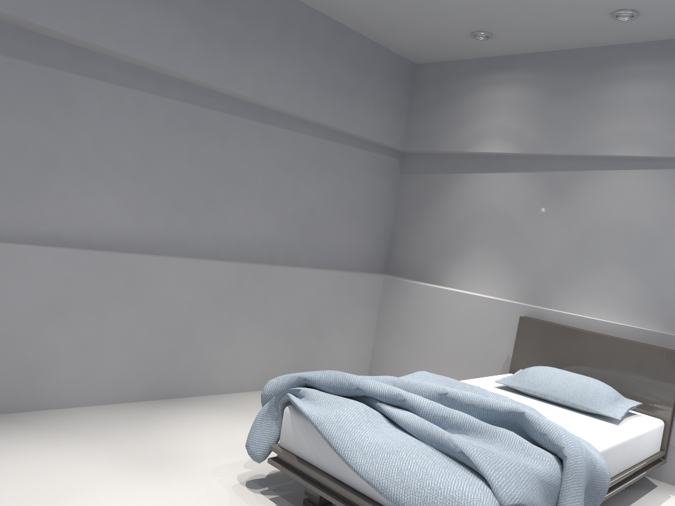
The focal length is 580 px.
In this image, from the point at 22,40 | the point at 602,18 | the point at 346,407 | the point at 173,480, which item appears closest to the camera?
the point at 346,407

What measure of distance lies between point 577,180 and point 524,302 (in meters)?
0.95

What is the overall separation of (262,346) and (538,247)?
2.14 m

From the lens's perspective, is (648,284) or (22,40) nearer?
(22,40)

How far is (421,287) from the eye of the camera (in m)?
4.69

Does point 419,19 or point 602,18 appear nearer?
point 602,18

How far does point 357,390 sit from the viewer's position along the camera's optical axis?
8.44 ft

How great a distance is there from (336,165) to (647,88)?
2.23 m

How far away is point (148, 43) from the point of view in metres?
3.29

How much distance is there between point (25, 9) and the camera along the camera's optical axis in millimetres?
2813

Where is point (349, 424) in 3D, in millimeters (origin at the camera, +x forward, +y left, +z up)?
(2284, -45, -671)

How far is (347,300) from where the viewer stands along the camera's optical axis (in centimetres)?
466

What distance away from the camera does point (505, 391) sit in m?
3.50

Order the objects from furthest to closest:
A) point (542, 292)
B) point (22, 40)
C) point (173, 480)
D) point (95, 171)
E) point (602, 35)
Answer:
1. point (542, 292)
2. point (602, 35)
3. point (95, 171)
4. point (22, 40)
5. point (173, 480)

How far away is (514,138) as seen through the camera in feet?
14.4

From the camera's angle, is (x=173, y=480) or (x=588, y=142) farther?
(x=588, y=142)

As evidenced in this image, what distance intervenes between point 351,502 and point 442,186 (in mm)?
3157

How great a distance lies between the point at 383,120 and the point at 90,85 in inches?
93.5

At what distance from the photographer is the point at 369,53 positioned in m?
4.61

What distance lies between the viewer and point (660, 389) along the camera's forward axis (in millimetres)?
3447

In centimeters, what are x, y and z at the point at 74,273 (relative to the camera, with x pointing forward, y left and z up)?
(323, 145, -11)

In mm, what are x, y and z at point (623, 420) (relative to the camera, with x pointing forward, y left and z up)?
(3241, -1584, -927)

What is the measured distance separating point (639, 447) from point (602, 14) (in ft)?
8.21
